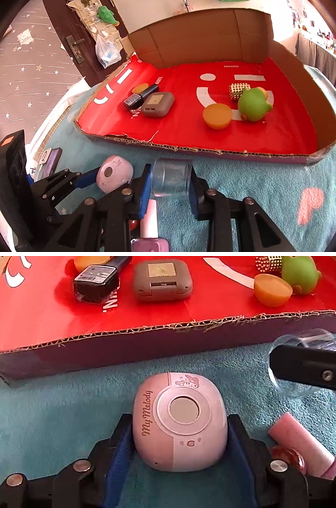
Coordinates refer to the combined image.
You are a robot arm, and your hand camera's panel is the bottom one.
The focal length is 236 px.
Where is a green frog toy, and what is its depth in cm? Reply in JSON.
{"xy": [299, 269], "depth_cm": 20.1}
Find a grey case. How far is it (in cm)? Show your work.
Pixel: (162, 281)
Endpoints: (131, 282), (192, 279)
Size in pixels = sqrt((192 - 131)**2 + (282 - 279)**2) = 61 px
Physical size ~ 4.9 cm
Depth = focal length * physical size / size in pixels = 236 * 4.9 / 61 = 19.0 cm
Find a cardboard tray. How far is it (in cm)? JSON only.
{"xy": [2, 361], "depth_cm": 11.2}
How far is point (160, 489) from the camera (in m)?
0.10
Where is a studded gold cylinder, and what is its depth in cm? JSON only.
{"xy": [268, 261], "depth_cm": 22.3}
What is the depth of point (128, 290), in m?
0.20
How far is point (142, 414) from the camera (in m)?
0.10
